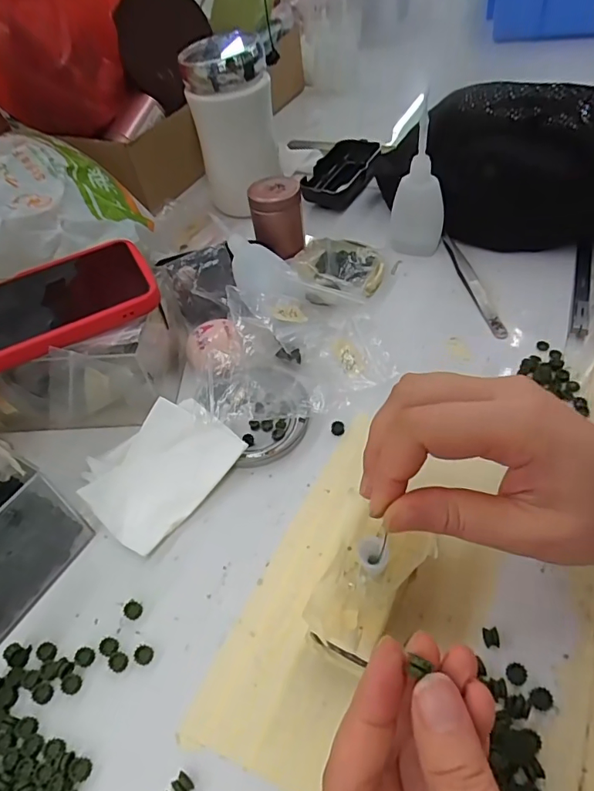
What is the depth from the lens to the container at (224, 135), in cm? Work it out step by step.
Opposite edges: (208, 36), (248, 217)
True span across the line of sight: about 17.6 cm
Span in the image = sqrt((248 - 208)^2 + (217 - 36)^2) = 185 px
Focal length: about 490 px
Depth = focal length * true span / span in the image = 490 * 17.6 / 185 = 46.6 cm
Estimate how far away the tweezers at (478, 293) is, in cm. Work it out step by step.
Opposite edges: (444, 235), (504, 339)
True span across the line of sight: about 9.9 cm
Span in the image = sqrt((504 - 444)^2 + (339 - 235)^2) = 120 px
Depth = focal length * true span / span in the image = 490 * 9.9 / 120 = 40.4 cm
